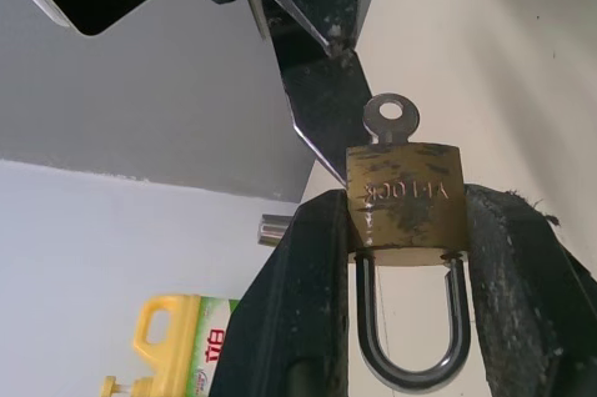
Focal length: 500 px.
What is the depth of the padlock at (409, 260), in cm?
10.3
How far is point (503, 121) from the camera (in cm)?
26.8
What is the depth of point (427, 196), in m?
0.094
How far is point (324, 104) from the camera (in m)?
0.136
